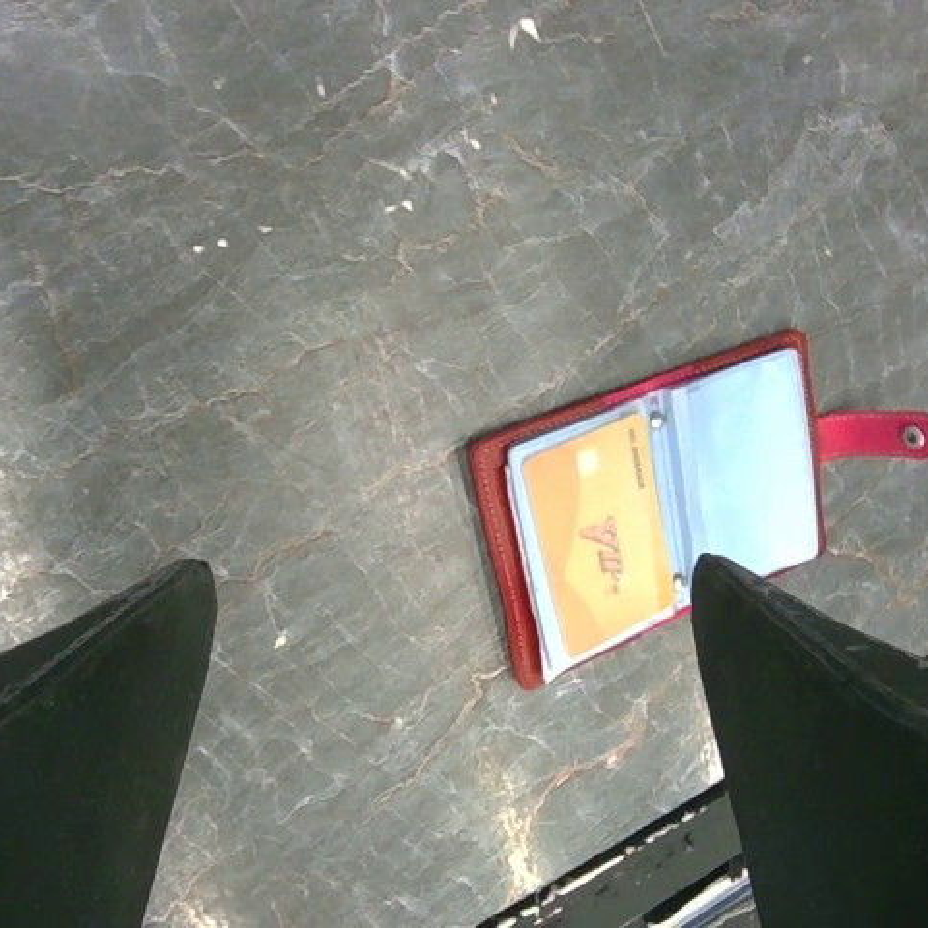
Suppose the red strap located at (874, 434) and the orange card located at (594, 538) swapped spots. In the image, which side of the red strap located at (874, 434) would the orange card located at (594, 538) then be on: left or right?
right
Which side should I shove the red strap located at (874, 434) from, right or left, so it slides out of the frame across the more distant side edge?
right
